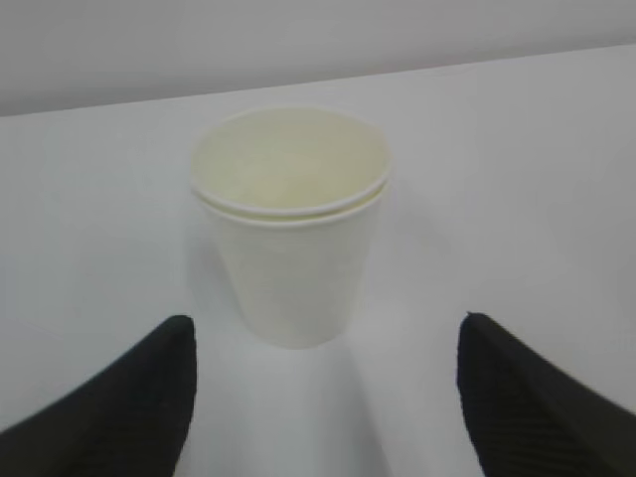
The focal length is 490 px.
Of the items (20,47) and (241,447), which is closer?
(241,447)

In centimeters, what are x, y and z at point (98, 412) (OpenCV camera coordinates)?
(-3.3, 2.8, 7.3)

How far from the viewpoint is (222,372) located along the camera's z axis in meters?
0.207

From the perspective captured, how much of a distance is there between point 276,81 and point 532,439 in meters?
0.387

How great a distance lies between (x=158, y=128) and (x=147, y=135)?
0.012 m

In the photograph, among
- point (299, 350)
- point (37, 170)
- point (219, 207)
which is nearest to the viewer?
point (219, 207)

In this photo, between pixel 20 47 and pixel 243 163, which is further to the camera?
pixel 20 47

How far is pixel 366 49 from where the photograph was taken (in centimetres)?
42.6

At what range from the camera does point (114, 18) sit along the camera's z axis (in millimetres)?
360

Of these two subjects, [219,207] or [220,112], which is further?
[220,112]

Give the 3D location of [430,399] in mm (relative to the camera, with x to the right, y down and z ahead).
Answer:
(45, 71, 196)

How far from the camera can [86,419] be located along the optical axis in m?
0.072

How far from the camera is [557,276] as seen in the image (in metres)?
0.245

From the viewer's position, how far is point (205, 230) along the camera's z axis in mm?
275

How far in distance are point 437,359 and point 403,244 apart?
71 millimetres

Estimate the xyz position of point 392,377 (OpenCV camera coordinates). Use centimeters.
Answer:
(3.1, 6.4, 20.4)

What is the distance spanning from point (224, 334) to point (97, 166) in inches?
6.59

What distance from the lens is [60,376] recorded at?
0.205 m

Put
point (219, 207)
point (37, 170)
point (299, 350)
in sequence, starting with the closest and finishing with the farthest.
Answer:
point (219, 207) → point (299, 350) → point (37, 170)

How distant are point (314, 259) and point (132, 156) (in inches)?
8.31

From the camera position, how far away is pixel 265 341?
0.216m

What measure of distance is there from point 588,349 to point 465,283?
0.191ft

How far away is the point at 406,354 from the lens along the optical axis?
0.212 metres
